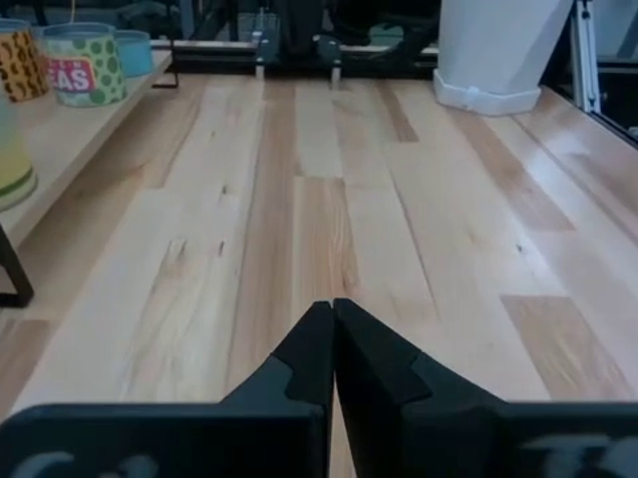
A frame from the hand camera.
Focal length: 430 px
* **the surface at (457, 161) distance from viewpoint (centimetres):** 43.0
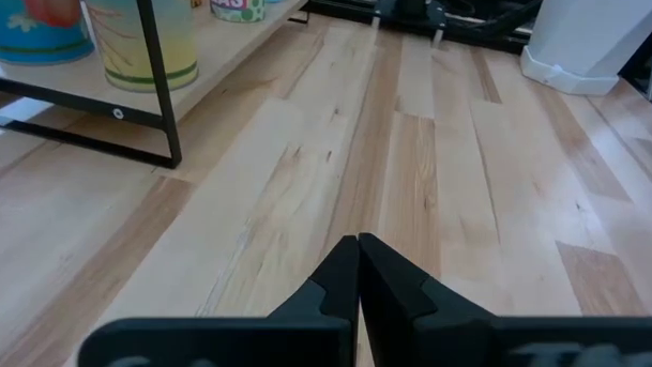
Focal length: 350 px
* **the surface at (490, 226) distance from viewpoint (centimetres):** 25.9
